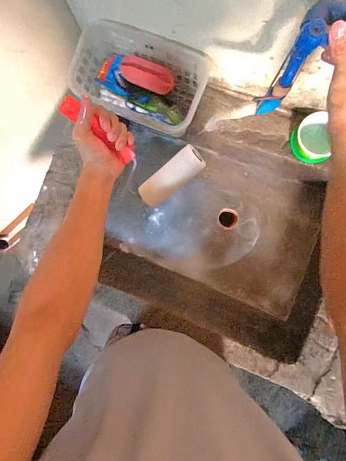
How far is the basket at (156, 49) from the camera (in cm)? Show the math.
Endpoints: (75, 50), (201, 99)
Real span: about 30.4 cm
Span in the image = sqrt((201 - 75)^2 + (99 - 50)^2) = 135 px
Focal length: about 250 px
Distance from the camera = focal length * real span / span in the image = 250 * 30.4 / 135 = 56.3 cm
